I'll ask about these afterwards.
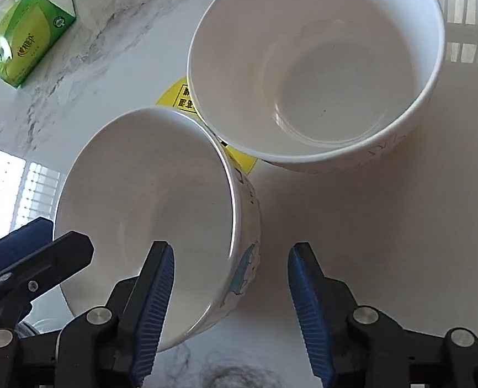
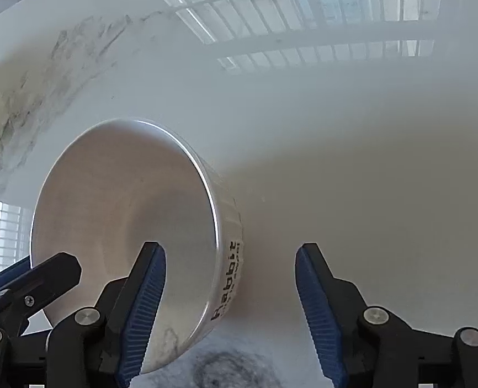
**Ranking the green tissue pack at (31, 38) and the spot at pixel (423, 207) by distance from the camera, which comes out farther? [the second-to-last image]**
The green tissue pack at (31, 38) is further.

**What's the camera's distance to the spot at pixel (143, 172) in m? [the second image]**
Looks like 0.179 m.

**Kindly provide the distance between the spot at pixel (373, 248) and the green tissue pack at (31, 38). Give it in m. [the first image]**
approx 0.425 m

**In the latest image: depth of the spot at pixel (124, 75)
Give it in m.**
About 0.236 m from the camera.

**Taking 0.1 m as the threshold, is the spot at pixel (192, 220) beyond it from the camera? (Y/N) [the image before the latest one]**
Y

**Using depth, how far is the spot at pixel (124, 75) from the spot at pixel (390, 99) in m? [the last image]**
Roughly 0.187 m in a straight line.

